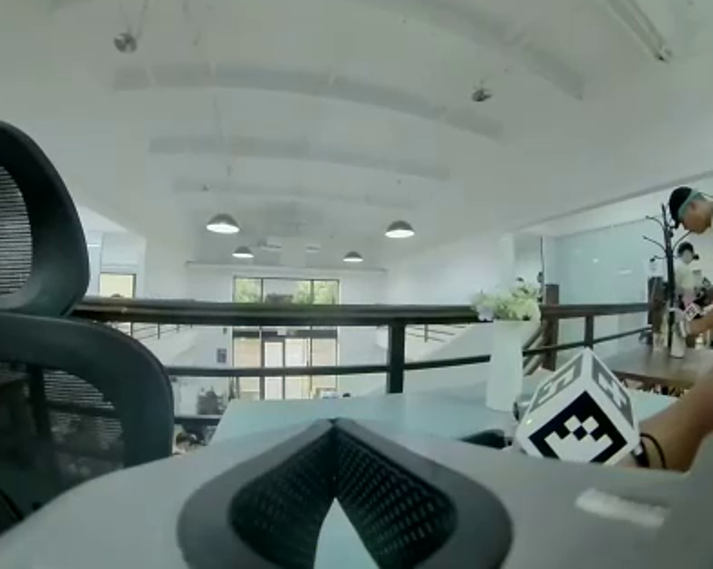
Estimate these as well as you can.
Query: From the camera, how far is the spot at [240, 312]? Answer in inches. No need to be exact.
Result: roughly 33 inches
Query: The spot at [525, 430] closer than the spot at [329, 116]? Yes or no?
Result: yes
Query: What's the camera's distance to the spot at [129, 388]? Answer in inches. No need to be exact.
Result: roughly 6 inches
